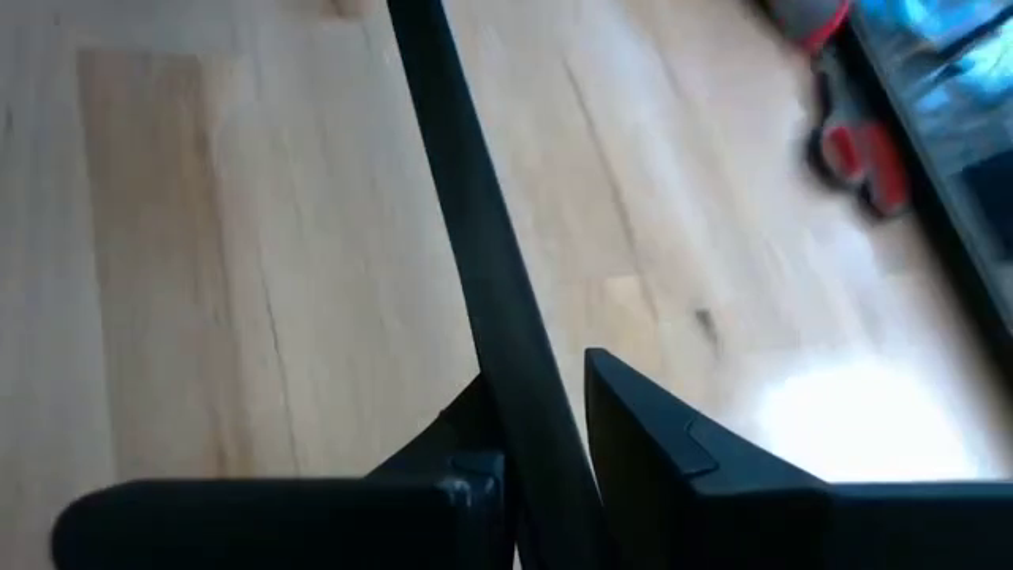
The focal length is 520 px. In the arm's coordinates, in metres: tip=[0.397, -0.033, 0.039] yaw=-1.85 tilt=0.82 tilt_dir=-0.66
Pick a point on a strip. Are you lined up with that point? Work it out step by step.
Strip: pixel (505, 357)
Going straight down, the gripper lands at: (471, 411)
Offset right in the picture ≈ -0.022 m, after correcting for the viewing angle (in raw pixels, the point is right of the landing spot)
Offset up in the picture ≈ -0.005 m, after correcting for the viewing angle (in raw pixels, the point is above the landing spot)
Picture right, in the arm's axes = (cos(yaw), sin(yaw)) = (cos(-1.85), sin(-1.85)) = (-0.276, -0.961)
Picture up, in the arm's axes = (-sin(yaw), cos(yaw)) = (0.961, -0.276)
Move = offset right · picture right + offset up · picture up = -0.022 · (-0.276, -0.961) + (-0.005) · (0.961, -0.276) = (0.001, 0.023) m
New position = tip + move = (0.397, -0.033) + (0.001, 0.023) = (0.398, -0.010) m
Distance to move = √(0.001² + 0.023²) = 0.023 m
Lined up (within 0.02 m)? 0.023 ≥ 0.02, so no
